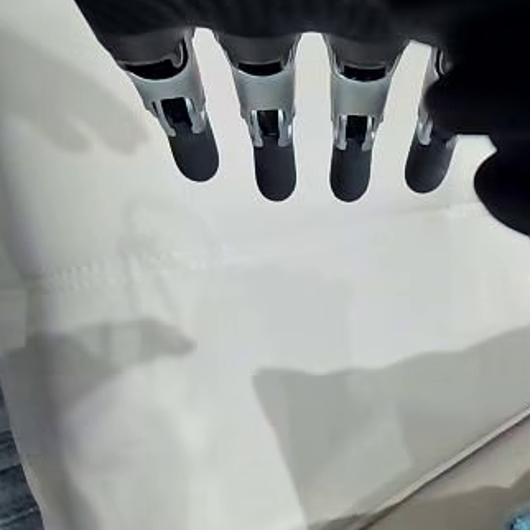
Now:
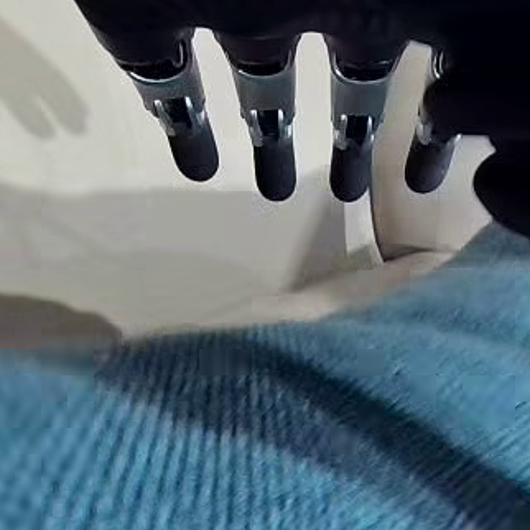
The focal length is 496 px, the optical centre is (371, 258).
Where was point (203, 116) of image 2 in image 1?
on the gripper
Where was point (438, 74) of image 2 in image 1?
on the gripper
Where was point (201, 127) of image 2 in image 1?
on the gripper
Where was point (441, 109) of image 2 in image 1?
on the gripper
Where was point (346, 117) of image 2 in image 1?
on the gripper
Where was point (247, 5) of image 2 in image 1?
on the gripper
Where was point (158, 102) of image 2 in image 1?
on the gripper
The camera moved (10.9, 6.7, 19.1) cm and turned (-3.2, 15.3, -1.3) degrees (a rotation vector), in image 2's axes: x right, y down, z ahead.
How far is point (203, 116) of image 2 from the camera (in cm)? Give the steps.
In image 1: it moves with the camera, so can't triangulate
Depth by eye ≈ 13.3 cm
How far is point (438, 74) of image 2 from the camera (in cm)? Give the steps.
In image 1: it moves with the camera, so can't triangulate
Depth by eye ≈ 7.6 cm
